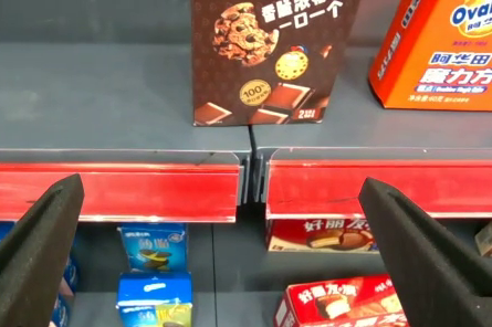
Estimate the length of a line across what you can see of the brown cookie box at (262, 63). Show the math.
Physical size ≈ 8.5 cm
Edges: (192, 63), (341, 63)
Size in the image = 341 - 192 = 149 px
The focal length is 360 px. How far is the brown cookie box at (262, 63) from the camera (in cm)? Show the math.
Depth = focal length · physical size / size in the image = 360 · 8.5 / 149 = 20.5 cm
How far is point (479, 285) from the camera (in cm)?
8.2
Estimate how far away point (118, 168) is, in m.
0.221
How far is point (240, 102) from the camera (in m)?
0.226
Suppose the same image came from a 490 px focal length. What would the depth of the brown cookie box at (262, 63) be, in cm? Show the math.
Depth = focal length · physical size / size in the image = 490 · 8.5 / 149 = 28.0 cm
